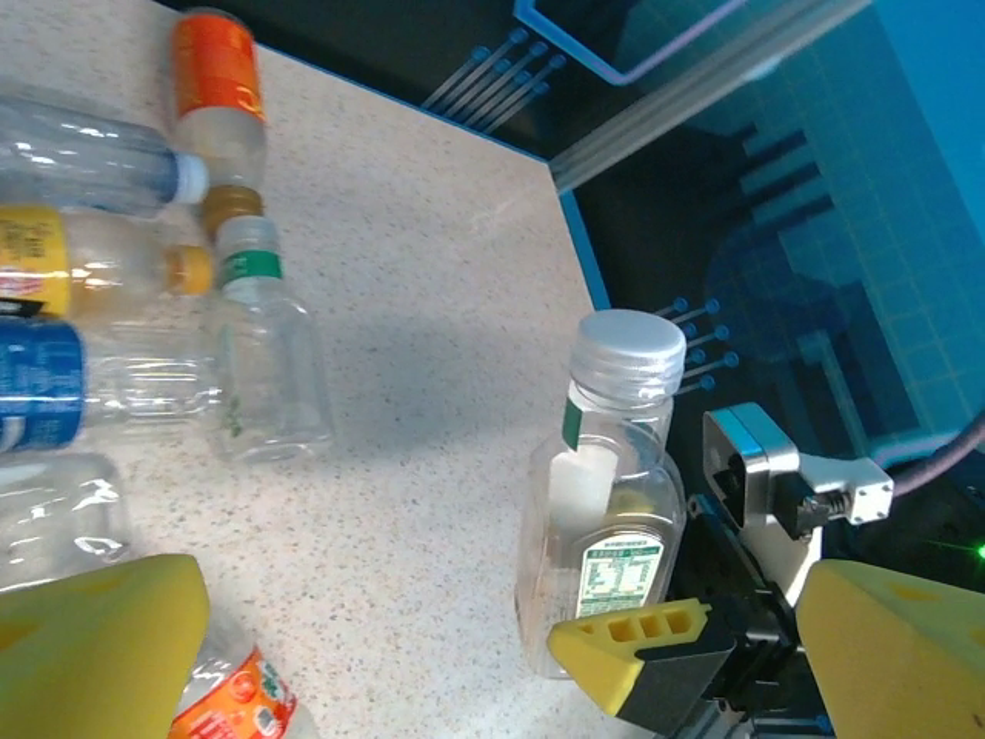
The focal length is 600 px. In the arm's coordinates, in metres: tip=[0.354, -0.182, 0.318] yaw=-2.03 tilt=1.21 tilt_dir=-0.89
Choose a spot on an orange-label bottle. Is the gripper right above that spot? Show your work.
Orange-label bottle: pixel (213, 53)
Spot straight below the gripper: (11, 677)
Error right in the image ~ -0.035 m, after correcting for the viewing angle (in raw pixels, the point is right of the landing spot)
Error up in the image ~ 0.375 m
Image right, in the arm's axes = (cos(yaw), sin(yaw)) = (cos(-2.03), sin(-2.03)) = (-0.443, -0.896)
Image up, in the arm's axes = (-sin(yaw), cos(yaw)) = (0.896, -0.443)
Move = error right * image right + error up * image up = -0.035 * (-0.443, -0.896) + 0.375 * (0.896, -0.443) = (0.352, -0.135) m
Target = tip + move = (0.354, -0.182) + (0.352, -0.135) = (0.706, -0.317) m
Length of the move = sqrt(0.352**2 + (-0.135)**2) = 0.377 m
Lined up (within 0.02 m)? 0.377 >= 0.02, so no
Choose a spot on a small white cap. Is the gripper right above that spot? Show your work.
Small white cap: pixel (193, 173)
Spot straight below the gripper: (11, 677)
Error right in the image ~ -0.016 m, after correcting for the viewing angle (in raw pixels, the point is right of the landing spot)
Error up in the image ~ 0.285 m
Image right, in the arm's axes = (cos(yaw), sin(yaw)) = (cos(-2.03), sin(-2.03)) = (-0.443, -0.896)
Image up, in the arm's axes = (-sin(yaw), cos(yaw)) = (0.896, -0.443)
Move = error right * image right + error up * image up = -0.016 * (-0.443, -0.896) + 0.285 * (0.896, -0.443) = (0.262, -0.112) m
Target = tip + move = (0.354, -0.182) + (0.262, -0.112) = (0.616, -0.294) m
Length of the move = sqrt(0.262**2 + (-0.112)**2) = 0.285 m
Lined up (within 0.02 m)? 0.285 >= 0.02, so no
